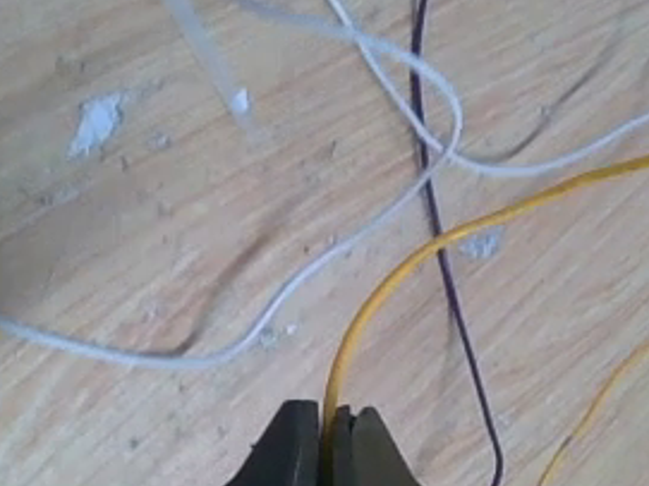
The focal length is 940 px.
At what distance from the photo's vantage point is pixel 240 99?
21.5 cm

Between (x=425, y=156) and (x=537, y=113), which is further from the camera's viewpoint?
(x=537, y=113)

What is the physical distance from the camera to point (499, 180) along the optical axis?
26.7 centimetres

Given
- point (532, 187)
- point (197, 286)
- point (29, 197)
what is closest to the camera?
point (29, 197)

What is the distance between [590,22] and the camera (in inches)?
11.45

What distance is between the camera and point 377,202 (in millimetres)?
240

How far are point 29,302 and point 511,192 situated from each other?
14.2 cm

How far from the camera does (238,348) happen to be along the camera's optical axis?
21.1cm

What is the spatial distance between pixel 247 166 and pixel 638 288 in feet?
0.507

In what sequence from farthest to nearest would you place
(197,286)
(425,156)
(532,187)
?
(532,187)
(425,156)
(197,286)

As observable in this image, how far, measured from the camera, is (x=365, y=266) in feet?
0.779

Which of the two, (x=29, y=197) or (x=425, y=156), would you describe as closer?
(x=29, y=197)

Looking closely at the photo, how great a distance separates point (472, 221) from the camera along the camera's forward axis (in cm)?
26.0

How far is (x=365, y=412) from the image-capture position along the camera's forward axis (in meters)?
0.136

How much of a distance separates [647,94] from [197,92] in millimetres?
167

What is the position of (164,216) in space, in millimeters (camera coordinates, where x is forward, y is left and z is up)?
(204, 35, 5)

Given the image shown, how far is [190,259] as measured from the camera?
0.207 meters

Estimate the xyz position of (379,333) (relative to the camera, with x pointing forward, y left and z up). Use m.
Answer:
(0.240, -0.014, -0.024)

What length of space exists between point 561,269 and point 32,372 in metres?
0.164

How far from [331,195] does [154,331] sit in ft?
0.187

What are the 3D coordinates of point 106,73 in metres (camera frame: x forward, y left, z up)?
(0.196, 0.045, 0.035)

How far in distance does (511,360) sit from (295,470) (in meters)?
0.174
